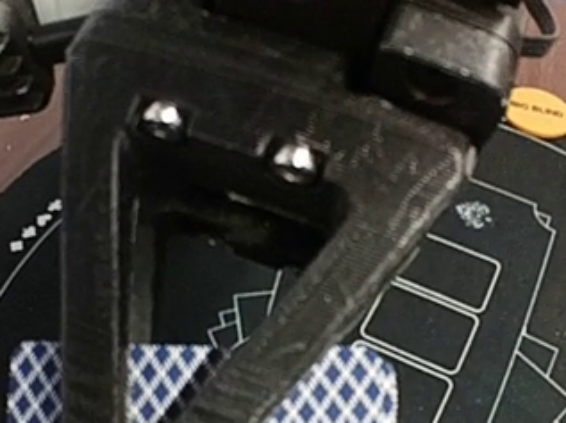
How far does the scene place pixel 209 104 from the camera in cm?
8.8

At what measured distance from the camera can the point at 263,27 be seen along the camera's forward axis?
0.091 meters

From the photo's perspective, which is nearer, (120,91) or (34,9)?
(120,91)

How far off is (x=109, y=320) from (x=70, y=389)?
0.013 m

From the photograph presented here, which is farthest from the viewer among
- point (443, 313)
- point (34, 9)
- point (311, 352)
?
point (443, 313)

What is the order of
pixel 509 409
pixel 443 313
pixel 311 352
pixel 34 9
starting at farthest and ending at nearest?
pixel 443 313
pixel 509 409
pixel 34 9
pixel 311 352

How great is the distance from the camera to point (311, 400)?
9.1 cm

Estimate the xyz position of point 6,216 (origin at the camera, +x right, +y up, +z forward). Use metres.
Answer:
(-0.154, 0.000, 0.312)

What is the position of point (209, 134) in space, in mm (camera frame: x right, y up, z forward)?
(-11, 11, 88)

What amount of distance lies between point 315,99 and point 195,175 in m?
0.025

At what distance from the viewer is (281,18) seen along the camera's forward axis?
0.088 meters

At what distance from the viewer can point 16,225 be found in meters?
0.308

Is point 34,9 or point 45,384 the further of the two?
point 34,9

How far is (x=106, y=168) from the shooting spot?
9.0 cm

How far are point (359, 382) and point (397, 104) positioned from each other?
0.044 metres

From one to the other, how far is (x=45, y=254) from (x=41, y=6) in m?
0.196

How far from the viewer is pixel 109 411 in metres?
0.084

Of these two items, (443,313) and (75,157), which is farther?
(443,313)

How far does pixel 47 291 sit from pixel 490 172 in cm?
24.3

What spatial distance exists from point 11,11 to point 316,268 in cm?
8.3

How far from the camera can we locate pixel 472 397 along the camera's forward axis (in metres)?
0.230

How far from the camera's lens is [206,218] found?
121mm

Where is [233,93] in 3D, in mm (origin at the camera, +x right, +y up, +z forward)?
(-7, 18, 88)
